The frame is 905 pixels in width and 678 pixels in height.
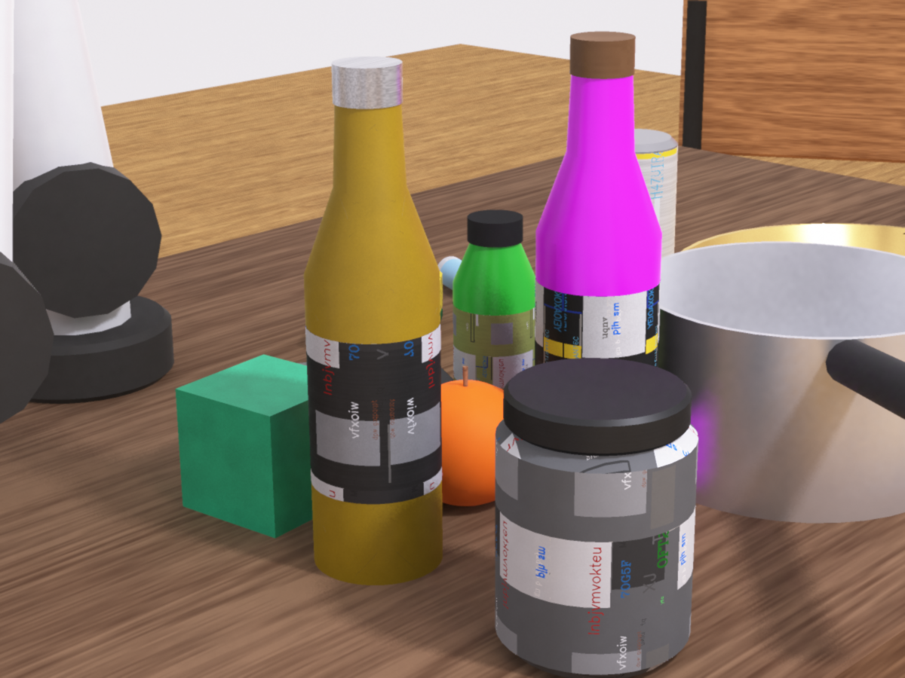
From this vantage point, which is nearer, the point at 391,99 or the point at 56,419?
the point at 391,99

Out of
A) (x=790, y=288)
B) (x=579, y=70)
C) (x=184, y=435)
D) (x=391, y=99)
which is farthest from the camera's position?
(x=790, y=288)

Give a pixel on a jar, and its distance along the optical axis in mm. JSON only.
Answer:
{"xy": [594, 517], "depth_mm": 663}

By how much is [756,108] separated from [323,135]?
3.159 metres

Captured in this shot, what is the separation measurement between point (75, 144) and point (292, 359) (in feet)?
0.630

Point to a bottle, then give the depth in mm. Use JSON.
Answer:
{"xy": [373, 348], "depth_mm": 736}

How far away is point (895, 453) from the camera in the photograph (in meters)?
0.826

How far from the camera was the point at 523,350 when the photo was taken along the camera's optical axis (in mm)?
926

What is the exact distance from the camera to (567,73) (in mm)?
6550

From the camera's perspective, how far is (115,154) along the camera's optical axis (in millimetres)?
5270

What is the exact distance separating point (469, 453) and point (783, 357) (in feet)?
0.508

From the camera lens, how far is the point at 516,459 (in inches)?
26.50

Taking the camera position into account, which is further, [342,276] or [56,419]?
[56,419]

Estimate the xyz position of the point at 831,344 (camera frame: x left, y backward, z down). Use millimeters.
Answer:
(-176, -800, 3)

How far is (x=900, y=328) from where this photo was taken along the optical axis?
936 mm

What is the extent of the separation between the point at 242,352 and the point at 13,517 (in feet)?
0.845

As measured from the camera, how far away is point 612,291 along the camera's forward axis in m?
0.797

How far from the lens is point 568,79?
21.092ft

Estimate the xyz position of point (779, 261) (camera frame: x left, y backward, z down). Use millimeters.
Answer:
(-183, -959, -44)
